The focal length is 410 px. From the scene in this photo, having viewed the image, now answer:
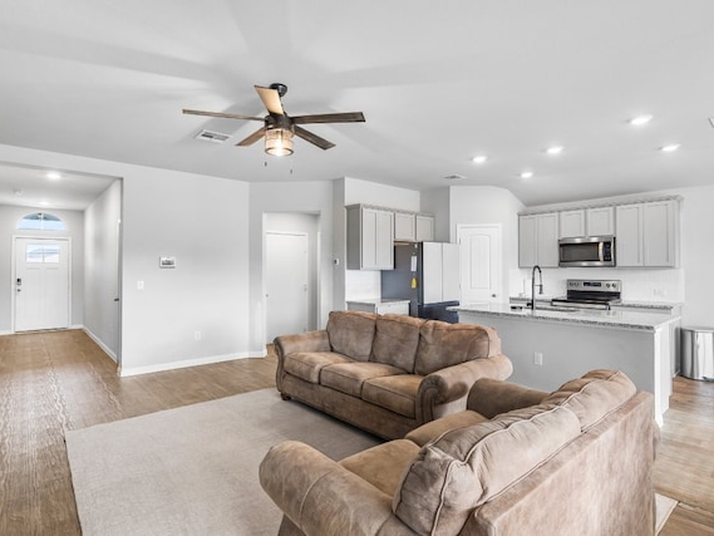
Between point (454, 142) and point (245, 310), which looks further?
point (245, 310)

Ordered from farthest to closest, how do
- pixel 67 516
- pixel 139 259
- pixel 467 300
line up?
pixel 467 300 → pixel 139 259 → pixel 67 516

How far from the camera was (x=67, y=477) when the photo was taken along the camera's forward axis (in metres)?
2.72

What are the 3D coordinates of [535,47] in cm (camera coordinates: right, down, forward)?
(106, -131, 243)

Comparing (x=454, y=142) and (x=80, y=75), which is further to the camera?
(x=454, y=142)

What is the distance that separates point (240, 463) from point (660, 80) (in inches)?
154

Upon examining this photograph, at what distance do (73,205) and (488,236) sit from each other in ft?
26.0

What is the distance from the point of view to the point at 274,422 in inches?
141

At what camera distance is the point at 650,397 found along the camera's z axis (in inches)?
75.1

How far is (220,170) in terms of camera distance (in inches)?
215

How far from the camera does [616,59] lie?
8.34 feet

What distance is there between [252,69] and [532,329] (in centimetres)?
343

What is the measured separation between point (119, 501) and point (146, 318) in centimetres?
334

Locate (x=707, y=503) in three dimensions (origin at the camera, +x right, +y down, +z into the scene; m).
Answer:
(2.02, 1.36, 2.34)

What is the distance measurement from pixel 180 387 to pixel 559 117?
4709 millimetres

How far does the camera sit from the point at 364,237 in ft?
18.5

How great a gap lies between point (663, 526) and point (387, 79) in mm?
3106

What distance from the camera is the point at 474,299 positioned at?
6306 millimetres

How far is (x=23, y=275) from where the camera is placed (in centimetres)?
858

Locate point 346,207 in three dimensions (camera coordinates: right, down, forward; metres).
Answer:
(-0.14, -0.85, 5.82)

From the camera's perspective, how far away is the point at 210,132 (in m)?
3.99

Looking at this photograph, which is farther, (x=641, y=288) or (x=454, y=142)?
(x=641, y=288)

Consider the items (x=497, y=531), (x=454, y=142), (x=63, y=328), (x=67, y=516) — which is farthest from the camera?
(x=63, y=328)
